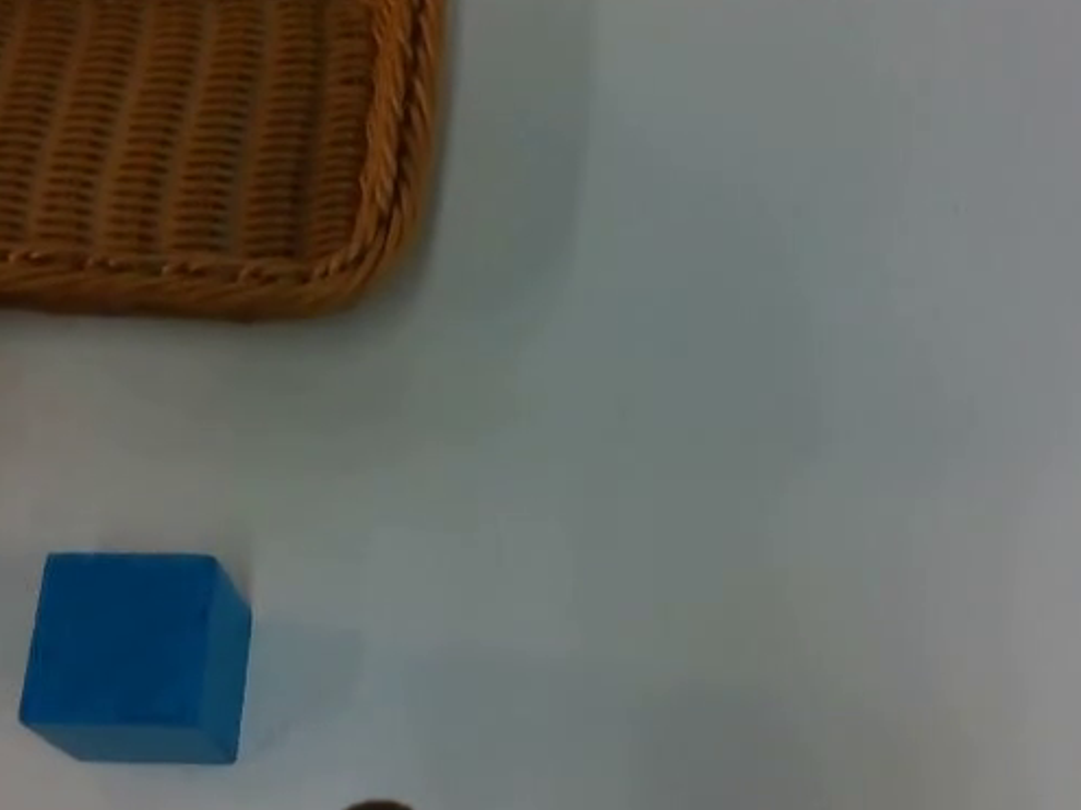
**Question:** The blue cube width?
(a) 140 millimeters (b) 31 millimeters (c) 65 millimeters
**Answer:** (c)

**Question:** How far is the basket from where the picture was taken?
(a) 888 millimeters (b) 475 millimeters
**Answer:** (b)

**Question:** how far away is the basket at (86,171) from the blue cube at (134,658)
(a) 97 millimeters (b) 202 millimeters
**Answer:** (b)

